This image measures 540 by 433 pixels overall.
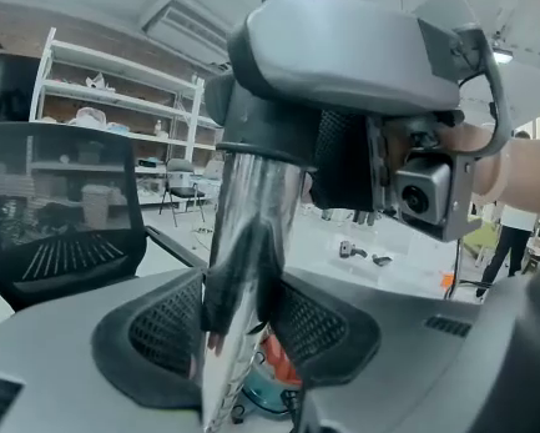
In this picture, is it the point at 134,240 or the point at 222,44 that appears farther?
the point at 222,44

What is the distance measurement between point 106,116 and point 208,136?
6.872 feet

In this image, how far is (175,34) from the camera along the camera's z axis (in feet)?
5.821

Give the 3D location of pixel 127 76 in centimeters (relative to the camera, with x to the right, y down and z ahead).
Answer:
(-203.2, -199.1, 178.5)

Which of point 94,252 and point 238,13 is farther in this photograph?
point 238,13

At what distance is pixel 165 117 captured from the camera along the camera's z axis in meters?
2.634

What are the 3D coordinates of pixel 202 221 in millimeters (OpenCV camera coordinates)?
(-954, 92, 2617)

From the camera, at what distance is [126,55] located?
1.682 metres

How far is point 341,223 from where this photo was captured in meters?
4.230

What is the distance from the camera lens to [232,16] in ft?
5.904

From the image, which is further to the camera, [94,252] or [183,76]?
[183,76]

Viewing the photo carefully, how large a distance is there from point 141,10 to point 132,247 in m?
3.444

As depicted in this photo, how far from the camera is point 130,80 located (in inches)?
74.67

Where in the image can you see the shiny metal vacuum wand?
[247, 223]

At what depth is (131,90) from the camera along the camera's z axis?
1.985 m

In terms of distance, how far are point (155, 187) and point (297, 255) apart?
7.846 ft

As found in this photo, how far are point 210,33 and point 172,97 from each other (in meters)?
1.295

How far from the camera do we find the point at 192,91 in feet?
8.082
